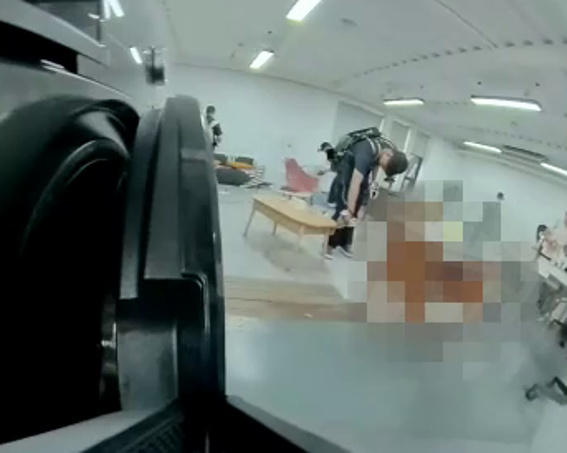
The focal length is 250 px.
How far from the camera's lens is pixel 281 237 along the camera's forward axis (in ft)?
10.01

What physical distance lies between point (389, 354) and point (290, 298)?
65.7cm

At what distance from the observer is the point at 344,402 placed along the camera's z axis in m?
0.72

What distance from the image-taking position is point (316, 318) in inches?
51.06

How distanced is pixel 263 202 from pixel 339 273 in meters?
1.00

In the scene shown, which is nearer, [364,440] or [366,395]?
[364,440]

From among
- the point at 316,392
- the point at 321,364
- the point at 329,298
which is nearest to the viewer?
the point at 316,392

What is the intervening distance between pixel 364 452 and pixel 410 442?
0.625ft

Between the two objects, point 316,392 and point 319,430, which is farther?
point 316,392

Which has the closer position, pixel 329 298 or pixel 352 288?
pixel 329 298

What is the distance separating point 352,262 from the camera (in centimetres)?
281.8

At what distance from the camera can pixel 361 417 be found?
0.68 meters

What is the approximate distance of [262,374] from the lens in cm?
74.5

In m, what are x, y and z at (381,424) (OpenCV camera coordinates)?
(0.363, 0.602, 0.673)

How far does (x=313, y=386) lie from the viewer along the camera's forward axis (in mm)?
756

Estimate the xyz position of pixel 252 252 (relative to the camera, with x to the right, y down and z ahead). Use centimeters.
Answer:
(-29.3, 24.2, 240.5)

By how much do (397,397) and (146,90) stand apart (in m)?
1.12

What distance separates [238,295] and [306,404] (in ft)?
2.58

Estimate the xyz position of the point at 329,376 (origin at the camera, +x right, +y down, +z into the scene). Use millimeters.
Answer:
(194, 520, 821)

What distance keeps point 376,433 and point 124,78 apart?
1.00 m

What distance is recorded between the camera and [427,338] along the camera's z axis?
4.097 ft

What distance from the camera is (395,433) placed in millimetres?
647

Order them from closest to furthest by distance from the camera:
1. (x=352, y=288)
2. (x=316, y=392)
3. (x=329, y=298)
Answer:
1. (x=316, y=392)
2. (x=329, y=298)
3. (x=352, y=288)
